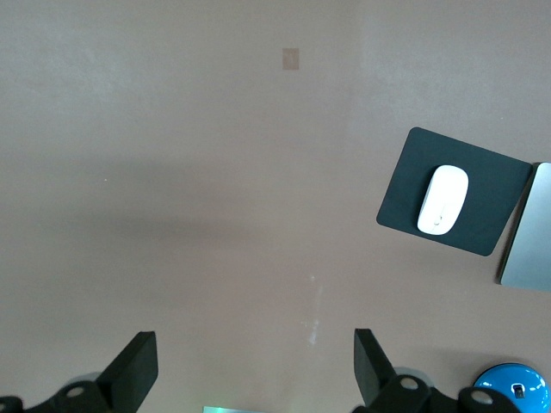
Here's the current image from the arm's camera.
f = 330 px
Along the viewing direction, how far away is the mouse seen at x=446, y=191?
19.7 in
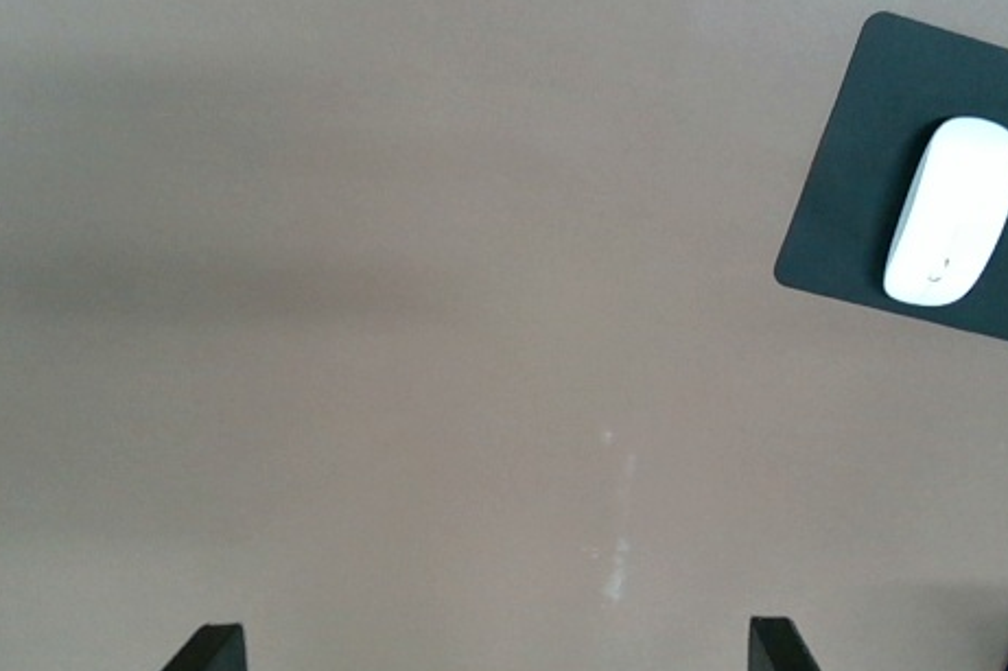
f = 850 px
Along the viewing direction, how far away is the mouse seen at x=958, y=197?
18.3 in
